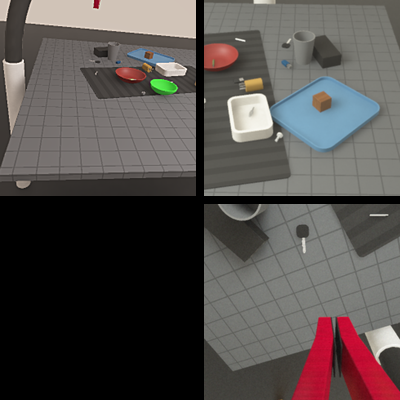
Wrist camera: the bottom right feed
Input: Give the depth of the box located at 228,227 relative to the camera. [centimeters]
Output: 29.9cm
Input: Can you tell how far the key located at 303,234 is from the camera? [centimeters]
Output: 33.0cm
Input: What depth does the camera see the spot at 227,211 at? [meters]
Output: 0.243m
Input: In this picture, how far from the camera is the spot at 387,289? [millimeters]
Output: 388mm
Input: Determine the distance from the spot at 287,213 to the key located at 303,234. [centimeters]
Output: 5.1cm
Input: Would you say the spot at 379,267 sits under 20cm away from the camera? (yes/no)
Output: No
